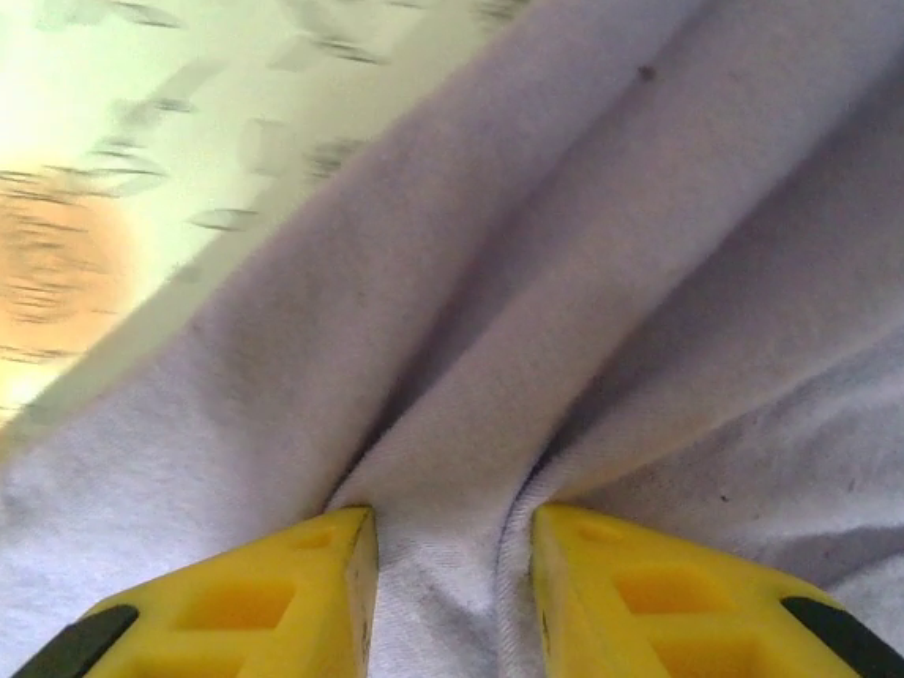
Operator: Must the end effector translate rightward to align with the lilac cloth seen at (642,295)? Yes or no?
Robot: yes
Operator: Vertically, in the gripper's view, how far is the lilac cloth seen at (642,295) from the jaws' center line? I need it in millimetres. Number only. Count up as positive.
Robot: +36
